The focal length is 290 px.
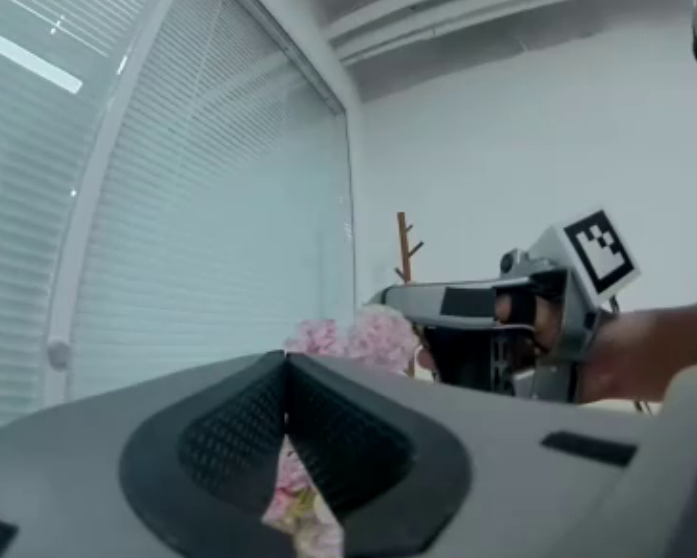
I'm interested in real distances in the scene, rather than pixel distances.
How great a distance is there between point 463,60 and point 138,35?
1.883 m

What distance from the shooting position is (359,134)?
1.592 meters

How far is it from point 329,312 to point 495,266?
0.815 meters

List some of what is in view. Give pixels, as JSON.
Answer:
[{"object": "flowers", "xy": [350, 339]}]

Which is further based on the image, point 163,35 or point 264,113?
point 264,113

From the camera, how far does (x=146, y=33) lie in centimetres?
36.4

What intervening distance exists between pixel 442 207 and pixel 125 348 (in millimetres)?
1454

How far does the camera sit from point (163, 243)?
0.473 m

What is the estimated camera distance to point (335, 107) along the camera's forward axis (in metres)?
1.341

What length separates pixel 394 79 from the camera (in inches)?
65.60

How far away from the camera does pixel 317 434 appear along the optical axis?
99 mm

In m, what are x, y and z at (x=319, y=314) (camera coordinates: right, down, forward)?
(-0.099, 0.126, 1.035)

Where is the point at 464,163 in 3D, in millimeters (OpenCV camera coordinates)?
(643, -586, 1453)

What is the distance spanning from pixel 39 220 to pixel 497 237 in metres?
1.594

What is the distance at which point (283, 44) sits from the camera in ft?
3.023

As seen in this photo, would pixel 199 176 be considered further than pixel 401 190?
No

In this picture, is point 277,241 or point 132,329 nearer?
point 132,329

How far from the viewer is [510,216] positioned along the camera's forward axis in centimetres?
134.4
